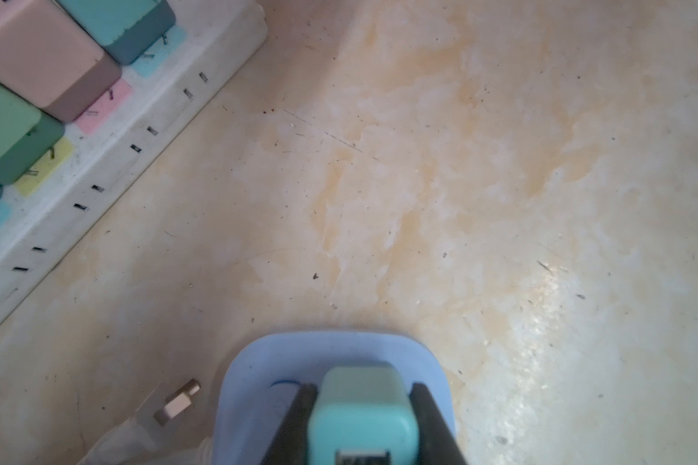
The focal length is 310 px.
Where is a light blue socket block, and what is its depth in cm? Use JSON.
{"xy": [363, 430], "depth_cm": 6.8}
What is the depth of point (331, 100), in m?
0.19
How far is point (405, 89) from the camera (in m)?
0.19
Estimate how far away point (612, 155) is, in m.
0.17
